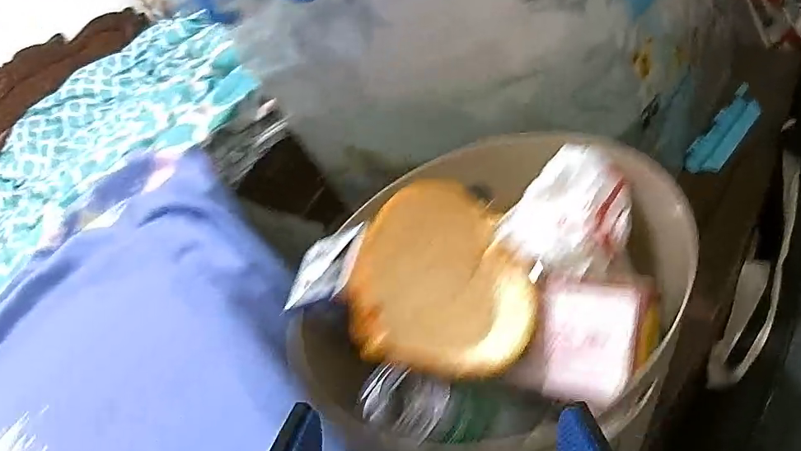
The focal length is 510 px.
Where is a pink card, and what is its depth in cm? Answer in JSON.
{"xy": [589, 333], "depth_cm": 23.5}
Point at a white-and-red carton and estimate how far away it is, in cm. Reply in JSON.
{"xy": [582, 213], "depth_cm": 25.5}
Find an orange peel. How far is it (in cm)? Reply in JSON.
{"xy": [446, 293], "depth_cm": 24.0}
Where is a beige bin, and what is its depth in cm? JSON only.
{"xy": [672, 260], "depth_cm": 22.1}
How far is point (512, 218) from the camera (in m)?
0.26
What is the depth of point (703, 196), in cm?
50.5
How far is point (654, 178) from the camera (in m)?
0.25
